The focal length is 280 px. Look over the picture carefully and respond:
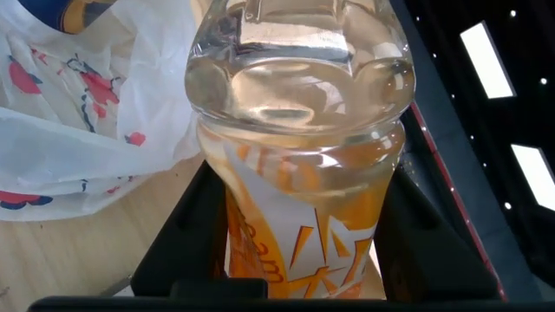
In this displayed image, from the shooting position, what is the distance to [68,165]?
0.147 m

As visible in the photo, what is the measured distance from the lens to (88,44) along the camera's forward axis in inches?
10.44

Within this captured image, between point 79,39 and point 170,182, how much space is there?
0.513 ft

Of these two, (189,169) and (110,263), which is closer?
(110,263)

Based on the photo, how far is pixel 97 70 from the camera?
0.269 metres

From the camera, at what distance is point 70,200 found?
15.6 cm

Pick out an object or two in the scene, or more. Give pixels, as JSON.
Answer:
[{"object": "bottle", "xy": [298, 130]}]

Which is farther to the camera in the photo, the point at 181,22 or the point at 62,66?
the point at 181,22

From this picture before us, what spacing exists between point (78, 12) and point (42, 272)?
186mm

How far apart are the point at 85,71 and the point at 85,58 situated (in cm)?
1.4

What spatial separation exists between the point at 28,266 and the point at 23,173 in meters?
0.054

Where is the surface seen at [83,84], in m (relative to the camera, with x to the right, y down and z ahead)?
(-0.171, -0.065, 0.250)

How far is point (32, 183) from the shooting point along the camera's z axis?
0.438 feet

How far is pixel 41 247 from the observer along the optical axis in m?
0.156

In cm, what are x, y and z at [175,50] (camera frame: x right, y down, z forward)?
(-11.5, -12.2, 32.2)

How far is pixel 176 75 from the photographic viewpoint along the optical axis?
314 mm

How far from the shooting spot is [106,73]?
27.6 cm

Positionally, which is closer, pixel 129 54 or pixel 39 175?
pixel 39 175
